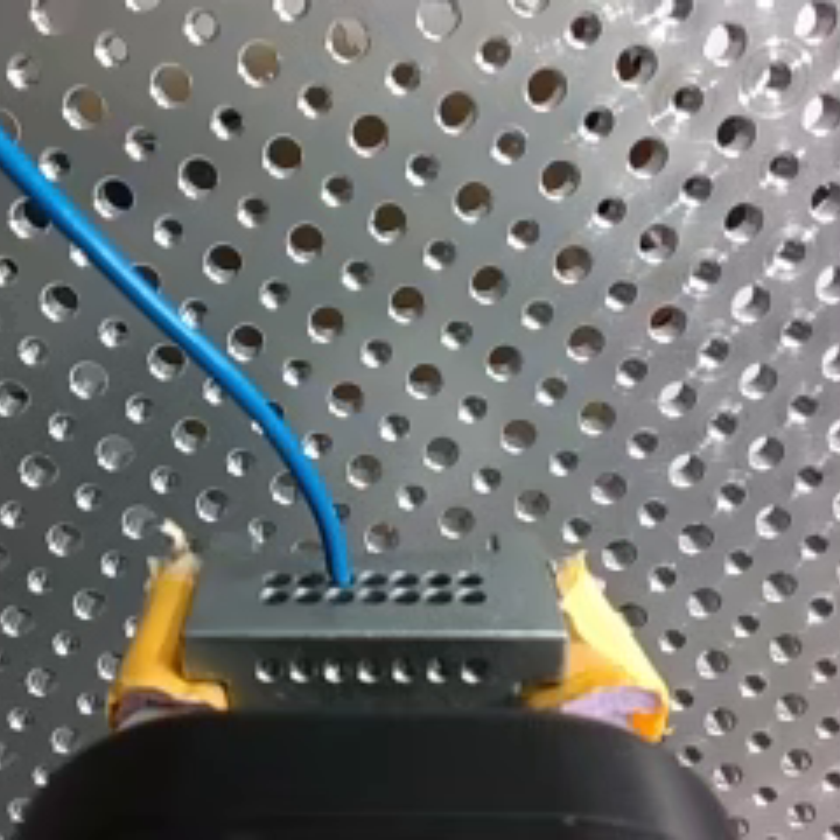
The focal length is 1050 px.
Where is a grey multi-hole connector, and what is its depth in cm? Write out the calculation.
Position in the image: (432, 638)
Edges: (186, 627), (561, 622)
Size in pixels = √((561 − 186)² + (627 − 622)²) = 375 px
True size ≈ 4.0 cm
Distance from the camera = focal length × true size / size in pixels = 1050 × 4.0 / 375 = 11.2 cm
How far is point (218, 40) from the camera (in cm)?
22.9
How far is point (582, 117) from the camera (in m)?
0.237
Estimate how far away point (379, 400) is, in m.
0.262
